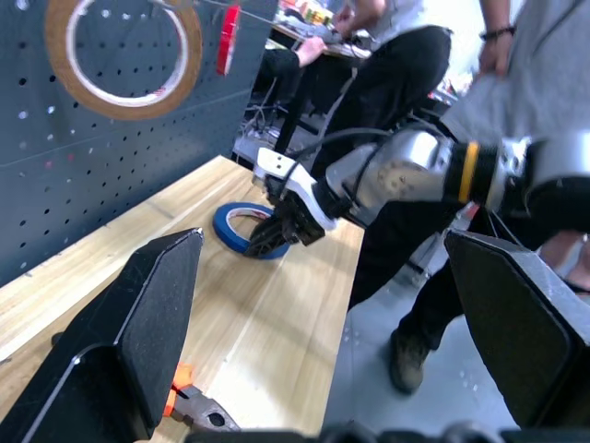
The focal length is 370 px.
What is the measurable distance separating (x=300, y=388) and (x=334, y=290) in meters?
0.157

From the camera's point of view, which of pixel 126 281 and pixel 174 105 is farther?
pixel 174 105

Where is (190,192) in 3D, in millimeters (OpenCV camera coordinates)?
(-150, -43, 533)

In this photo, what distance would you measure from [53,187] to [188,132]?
23.4 centimetres

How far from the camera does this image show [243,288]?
0.409m

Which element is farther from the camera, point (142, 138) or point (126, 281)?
point (142, 138)

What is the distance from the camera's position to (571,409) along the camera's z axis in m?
0.062

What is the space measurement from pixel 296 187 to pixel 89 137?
0.203 m

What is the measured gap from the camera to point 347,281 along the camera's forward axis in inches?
19.25

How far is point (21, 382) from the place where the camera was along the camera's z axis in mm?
252

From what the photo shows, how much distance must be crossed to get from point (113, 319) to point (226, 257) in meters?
0.384

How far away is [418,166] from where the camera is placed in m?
0.342

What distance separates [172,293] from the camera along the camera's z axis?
0.273 ft

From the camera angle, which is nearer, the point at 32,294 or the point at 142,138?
the point at 32,294

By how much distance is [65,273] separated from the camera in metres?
0.337

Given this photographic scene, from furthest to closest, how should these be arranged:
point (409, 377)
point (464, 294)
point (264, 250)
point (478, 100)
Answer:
point (409, 377) → point (478, 100) → point (264, 250) → point (464, 294)

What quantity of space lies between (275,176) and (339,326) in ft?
0.599

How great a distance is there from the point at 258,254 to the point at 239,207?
10.2cm

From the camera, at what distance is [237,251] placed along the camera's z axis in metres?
0.459

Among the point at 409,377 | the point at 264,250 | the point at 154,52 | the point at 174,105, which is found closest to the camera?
the point at 174,105

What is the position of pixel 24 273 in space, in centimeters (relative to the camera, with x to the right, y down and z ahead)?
(-23.9, 4.6, 32.1)

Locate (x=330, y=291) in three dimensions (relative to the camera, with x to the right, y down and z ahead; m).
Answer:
(0.046, 0.087, 0.459)

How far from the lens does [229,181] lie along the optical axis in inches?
23.77
